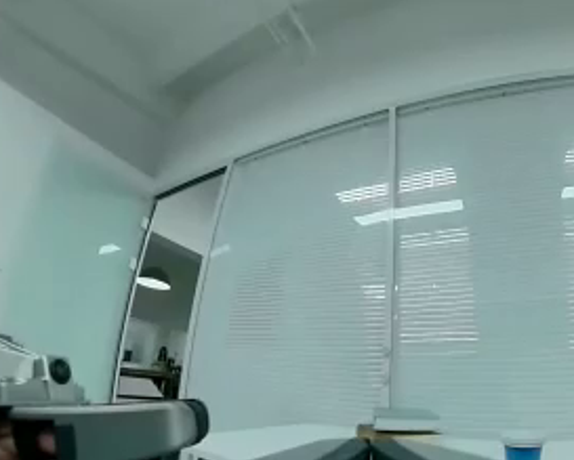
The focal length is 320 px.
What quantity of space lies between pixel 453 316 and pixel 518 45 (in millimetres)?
1410

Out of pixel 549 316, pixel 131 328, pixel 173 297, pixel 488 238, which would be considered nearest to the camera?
pixel 549 316

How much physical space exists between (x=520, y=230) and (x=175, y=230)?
2502mm

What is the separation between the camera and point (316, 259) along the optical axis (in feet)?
4.535

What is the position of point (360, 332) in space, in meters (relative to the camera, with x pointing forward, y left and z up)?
(1.110, -0.263, -0.380)

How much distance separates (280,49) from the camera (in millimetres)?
2479

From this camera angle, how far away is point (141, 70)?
278.3 cm

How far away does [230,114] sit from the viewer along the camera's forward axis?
95.37 inches

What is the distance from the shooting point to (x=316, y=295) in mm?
1303

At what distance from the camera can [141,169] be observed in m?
2.690

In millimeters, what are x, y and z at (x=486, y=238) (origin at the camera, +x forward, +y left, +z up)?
(975, -695, -13)

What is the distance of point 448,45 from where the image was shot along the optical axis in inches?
58.62

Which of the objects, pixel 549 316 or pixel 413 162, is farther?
pixel 413 162

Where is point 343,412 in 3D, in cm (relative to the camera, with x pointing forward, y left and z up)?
(101.0, -17.9, -65.3)

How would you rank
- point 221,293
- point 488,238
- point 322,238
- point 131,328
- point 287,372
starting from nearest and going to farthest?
point 488,238 < point 287,372 < point 322,238 < point 221,293 < point 131,328

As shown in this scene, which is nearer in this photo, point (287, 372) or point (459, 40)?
point (287, 372)

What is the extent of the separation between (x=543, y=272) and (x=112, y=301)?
2558 millimetres

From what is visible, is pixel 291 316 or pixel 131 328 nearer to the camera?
pixel 291 316

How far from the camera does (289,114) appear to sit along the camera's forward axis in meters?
1.966

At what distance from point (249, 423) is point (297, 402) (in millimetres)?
270

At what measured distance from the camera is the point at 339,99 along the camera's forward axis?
1761 mm

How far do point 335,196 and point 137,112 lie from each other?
7.145 feet

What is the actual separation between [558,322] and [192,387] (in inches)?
64.01
